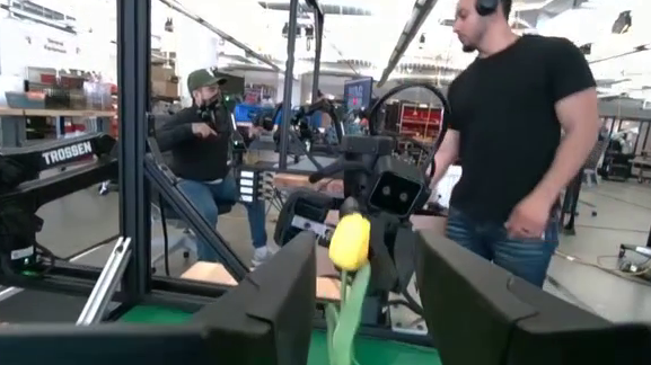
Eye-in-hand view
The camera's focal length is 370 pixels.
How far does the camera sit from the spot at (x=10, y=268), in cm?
about 58.7 cm
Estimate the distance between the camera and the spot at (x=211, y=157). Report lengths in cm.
about 210.5 cm
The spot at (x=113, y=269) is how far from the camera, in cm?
about 51.8 cm
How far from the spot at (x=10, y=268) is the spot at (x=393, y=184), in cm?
about 64.0 cm
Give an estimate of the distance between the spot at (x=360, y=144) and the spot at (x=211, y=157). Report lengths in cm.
about 183.0 cm
